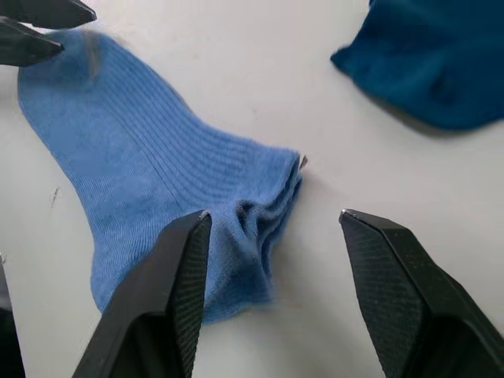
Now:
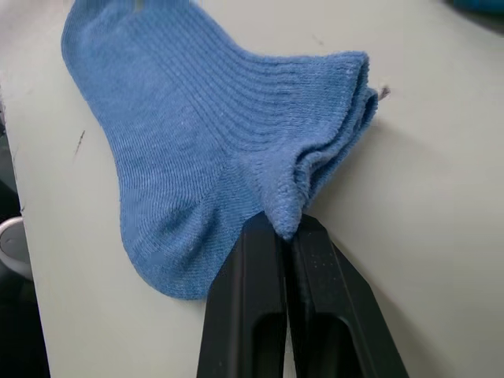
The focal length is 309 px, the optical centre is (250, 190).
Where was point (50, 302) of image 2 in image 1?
[31, 349]
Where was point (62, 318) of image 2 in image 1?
[43, 363]
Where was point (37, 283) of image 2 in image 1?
[19, 332]
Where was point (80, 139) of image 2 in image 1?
[54, 196]
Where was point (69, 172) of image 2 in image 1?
[45, 227]
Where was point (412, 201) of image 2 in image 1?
[320, 258]
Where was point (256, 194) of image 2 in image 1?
hidden
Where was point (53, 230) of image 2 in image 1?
[32, 282]
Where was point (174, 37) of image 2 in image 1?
[135, 103]
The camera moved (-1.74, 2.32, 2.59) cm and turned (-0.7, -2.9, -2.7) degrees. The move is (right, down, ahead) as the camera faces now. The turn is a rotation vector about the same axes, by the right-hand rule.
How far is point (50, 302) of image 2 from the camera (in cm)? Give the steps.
Same point in image 1: (31, 349)
Lens distortion: small
Without the rotation = (31, 349) rotated by (0.7, 2.9, 2.7) degrees = (48, 329)
Shift in y = 329 - 302 = 27 px
Pixels from centre = 329 - 190 = 139 px
Depth = (focal length * move down - pixels from centre * move ahead) / shift = (309 * 2.32 - 139 * 2.59) / 27 = (716.88 - 360.01) / 27 = 356.87 / 27 = 13.2 cm
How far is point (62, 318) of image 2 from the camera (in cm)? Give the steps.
Same point in image 1: (43, 363)
Lens distortion: small
Without the rotation = (43, 363) rotated by (0.7, 2.9, 2.7) degrees = (59, 343)
Shift in y = 343 - 318 = 25 px
Pixels from centre = 343 - 190 = 153 px
Depth = (focal length * move down - pixels from centre * move ahead) / shift = (309 * 2.32 - 153 * 2.59) / 25 = (716.88 - 396.27) / 25 = 320.61 / 25 = 12.8 cm
